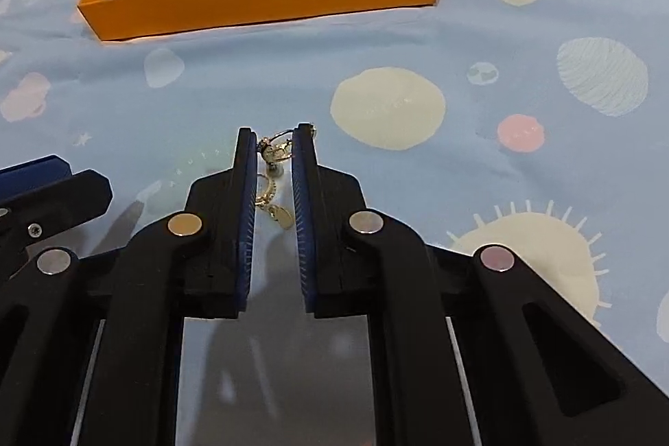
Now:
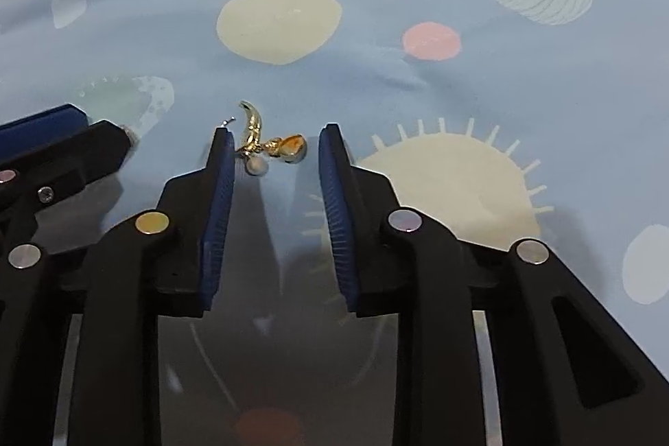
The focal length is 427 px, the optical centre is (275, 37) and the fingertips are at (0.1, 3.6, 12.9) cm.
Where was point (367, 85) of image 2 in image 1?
[470, 171]
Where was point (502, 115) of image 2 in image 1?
[577, 199]
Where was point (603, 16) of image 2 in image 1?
[655, 105]
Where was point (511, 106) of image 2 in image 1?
[584, 190]
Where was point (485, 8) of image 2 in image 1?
[564, 102]
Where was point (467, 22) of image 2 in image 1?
[550, 115]
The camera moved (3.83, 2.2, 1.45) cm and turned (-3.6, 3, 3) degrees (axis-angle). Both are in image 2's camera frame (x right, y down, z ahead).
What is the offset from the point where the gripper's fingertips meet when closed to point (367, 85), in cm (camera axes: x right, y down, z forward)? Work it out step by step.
Match in image 1: (470, 171)
Lens distortion: too large to triangulate
Estimated depth ≈ 13.6 cm
Right of the camera = (x - centre x) · depth / focal length = (367 - 275) · 13.6 / 427 = 2.9 cm
Down from the camera = (y - centre y) · depth / focal length = (85 - 37) · 13.6 / 427 = 1.5 cm
Offset = (right, down, depth) - fingertips = (2.9, 1.5, 13.6) - (0.1, 3.6, 12.9) = (2.8, -2.1, 0.7) cm
Between the fingers? no
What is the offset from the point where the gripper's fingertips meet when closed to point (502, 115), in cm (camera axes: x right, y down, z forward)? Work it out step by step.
Match in image 1: (577, 199)
Lens distortion: too large to triangulate
Estimated depth ≈ 11.6 cm
Right of the camera ≈ 7.0 cm
Down from the camera ≈ 2.4 cm
Offset = (right, down, depth) - fingertips = (7.0, 2.4, 11.6) - (0.1, 3.6, 12.9) = (6.9, -1.2, -1.3) cm
Between the fingers? no
